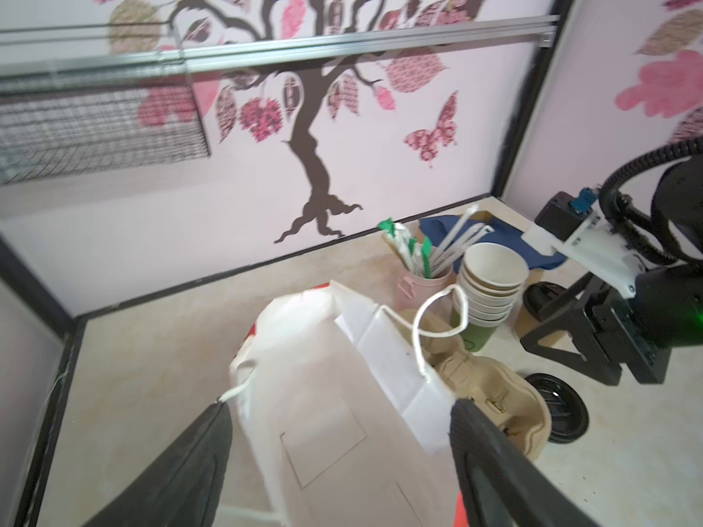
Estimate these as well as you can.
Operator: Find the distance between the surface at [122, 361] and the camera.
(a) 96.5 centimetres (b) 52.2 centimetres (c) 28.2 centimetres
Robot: (b) 52.2 centimetres
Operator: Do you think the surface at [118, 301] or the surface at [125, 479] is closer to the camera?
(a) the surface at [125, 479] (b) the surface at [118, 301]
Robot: (a) the surface at [125, 479]
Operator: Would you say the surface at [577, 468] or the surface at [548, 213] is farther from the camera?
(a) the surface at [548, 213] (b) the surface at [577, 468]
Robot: (b) the surface at [577, 468]
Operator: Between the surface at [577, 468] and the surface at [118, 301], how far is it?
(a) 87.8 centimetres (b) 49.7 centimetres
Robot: (a) 87.8 centimetres
